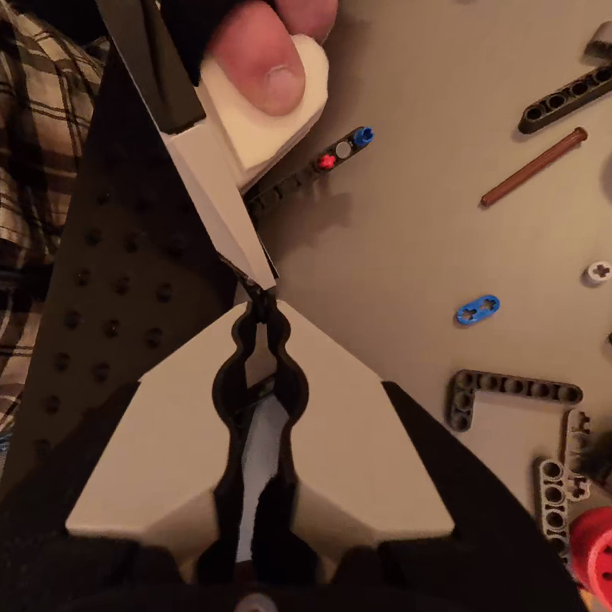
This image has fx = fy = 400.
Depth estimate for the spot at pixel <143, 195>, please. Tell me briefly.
The z-distance from the camera to the spot at pixel <143, 195> is 8 inches.
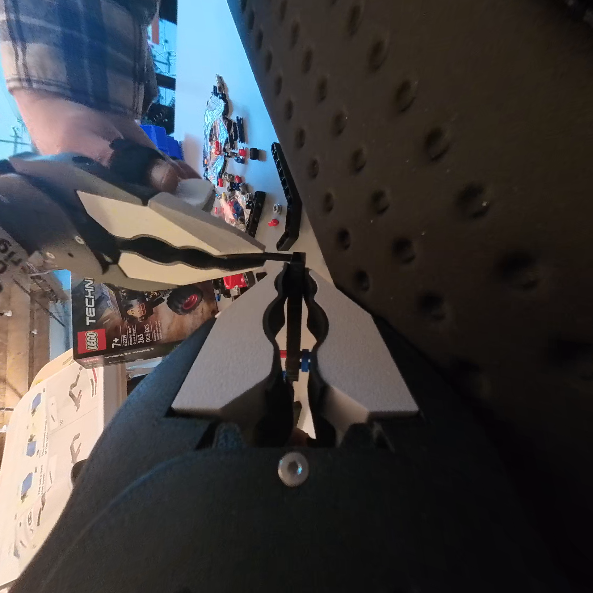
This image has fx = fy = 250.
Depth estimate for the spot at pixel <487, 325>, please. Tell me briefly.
The z-distance from the camera to the spot at pixel <487, 325> is 3 inches.
